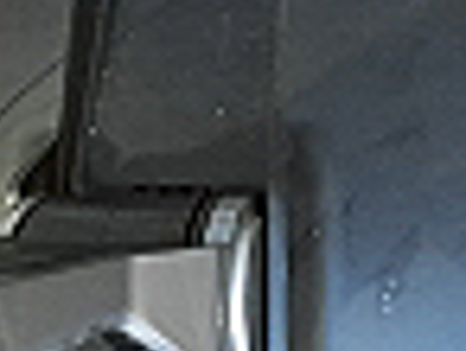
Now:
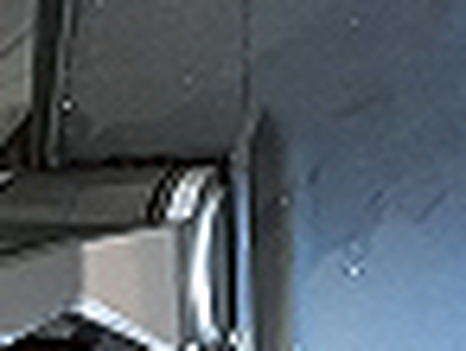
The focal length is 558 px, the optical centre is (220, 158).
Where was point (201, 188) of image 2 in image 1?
[239, 212]
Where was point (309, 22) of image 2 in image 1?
[343, 57]
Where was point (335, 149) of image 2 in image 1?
[368, 183]
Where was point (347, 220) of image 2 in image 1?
[381, 254]
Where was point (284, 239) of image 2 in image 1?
[315, 272]
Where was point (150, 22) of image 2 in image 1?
[180, 54]
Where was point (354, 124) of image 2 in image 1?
[388, 158]
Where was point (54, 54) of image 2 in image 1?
[84, 83]
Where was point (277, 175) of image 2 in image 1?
[309, 207]
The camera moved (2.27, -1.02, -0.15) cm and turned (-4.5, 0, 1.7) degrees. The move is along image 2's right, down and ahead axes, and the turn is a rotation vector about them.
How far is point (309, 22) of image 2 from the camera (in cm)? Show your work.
In image 1: (343, 57)
Lens distortion: small
Without the rotation = (343, 57) rotated by (4.5, 0, -1.7) degrees = (341, 7)
Parallax in x = 341 - 309 = 32 px
Pixels from centre = 341 - 220 = 121 px
Depth = (focal length × move right - pixels from centre × move ahead) / parallax = (558 × 2.27 - 121 × (-0.15)) / 32 = (1266.66 - (-18.15)) / 32 = 1284.81 / 32 = 40.2 cm
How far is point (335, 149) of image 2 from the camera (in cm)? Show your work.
In image 1: (368, 183)
Lens distortion: small
Without the rotation = (368, 183) rotated by (4.5, 0, -1.7) degrees = (368, 135)
Parallax in x = 368 - 335 = 33 px
Pixels from centre = 368 - 220 = 148 px
Depth = (focal length × move right - pixels from centre × move ahead) / parallax = (558 × 2.27 - 148 × (-0.15)) / 33 = (1266.66 - (-22.2)) / 33 = 1288.86 / 33 = 39.1 cm
